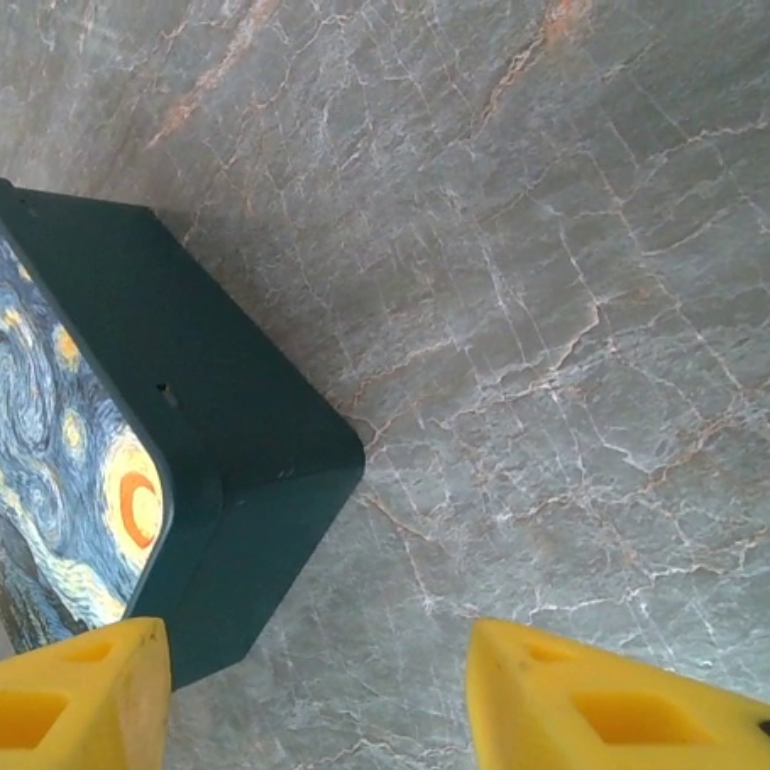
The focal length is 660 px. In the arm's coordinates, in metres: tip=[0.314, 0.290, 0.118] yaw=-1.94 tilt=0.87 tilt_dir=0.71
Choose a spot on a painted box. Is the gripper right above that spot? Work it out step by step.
Painted box: pixel (137, 461)
Spot straight below the gripper: (608, 521)
Gap right in the picture ≈ -0.088 m
Gap up in the picture ≈ 0.013 m
Picture right, in the arm's axes = (cos(yaw), sin(yaw)) = (cos(-1.94), sin(-1.94)) = (-0.361, -0.933)
Picture up, in the arm's axes = (-sin(yaw), cos(yaw)) = (0.933, -0.361)
Move = gap right · picture right + gap up · picture up = -0.088 · (-0.361, -0.933) + 0.013 · (0.933, -0.361) = (0.044, 0.077) m
New position = tip + move = (0.314, 0.290) + (0.044, 0.077) = (0.358, 0.367) m
Distance to move = √(0.044² + 0.077²) = 0.089 m
Lined up (within 0.02 m)? 0.089 ≥ 0.02, so no
